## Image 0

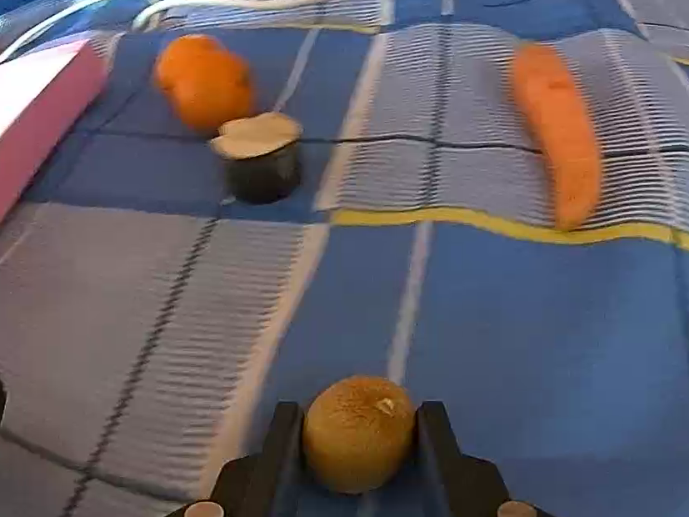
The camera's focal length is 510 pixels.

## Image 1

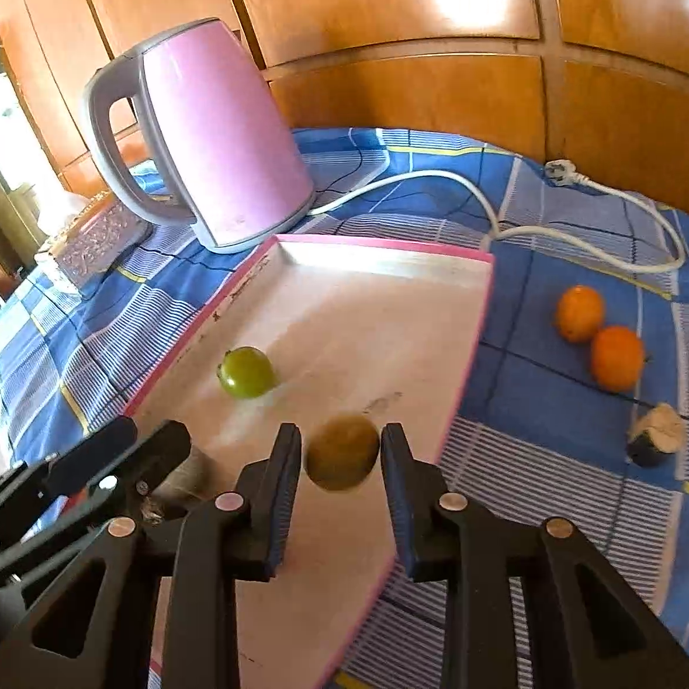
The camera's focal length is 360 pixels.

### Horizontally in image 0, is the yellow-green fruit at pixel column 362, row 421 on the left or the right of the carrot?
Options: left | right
left

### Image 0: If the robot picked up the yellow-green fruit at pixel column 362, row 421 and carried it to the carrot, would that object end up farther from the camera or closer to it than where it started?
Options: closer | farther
farther

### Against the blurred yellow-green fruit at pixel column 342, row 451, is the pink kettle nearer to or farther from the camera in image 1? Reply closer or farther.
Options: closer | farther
farther

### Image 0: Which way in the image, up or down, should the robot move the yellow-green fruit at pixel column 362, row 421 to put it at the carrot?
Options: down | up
up

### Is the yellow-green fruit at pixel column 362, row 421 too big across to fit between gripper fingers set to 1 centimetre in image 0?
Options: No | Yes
Yes

